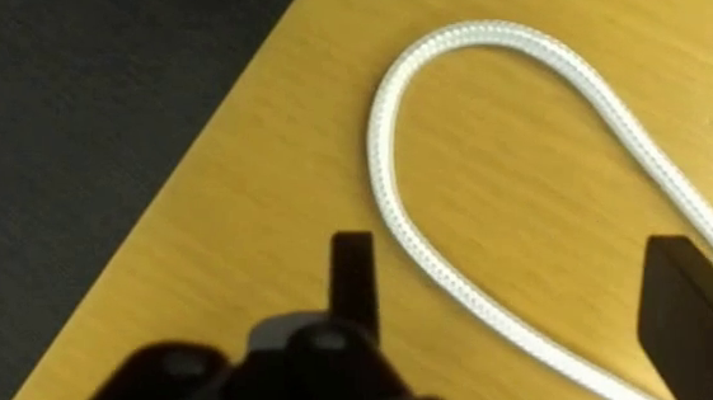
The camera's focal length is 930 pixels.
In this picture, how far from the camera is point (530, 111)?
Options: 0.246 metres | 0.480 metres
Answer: 0.246 metres
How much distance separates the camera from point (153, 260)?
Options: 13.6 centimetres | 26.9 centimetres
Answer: 26.9 centimetres
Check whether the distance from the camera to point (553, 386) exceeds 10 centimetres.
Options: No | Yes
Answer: Yes
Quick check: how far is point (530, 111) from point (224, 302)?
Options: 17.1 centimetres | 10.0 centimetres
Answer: 10.0 centimetres
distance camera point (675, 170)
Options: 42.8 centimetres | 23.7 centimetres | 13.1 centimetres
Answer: 23.7 centimetres
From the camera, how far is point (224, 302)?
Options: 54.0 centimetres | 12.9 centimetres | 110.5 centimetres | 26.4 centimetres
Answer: 26.4 centimetres
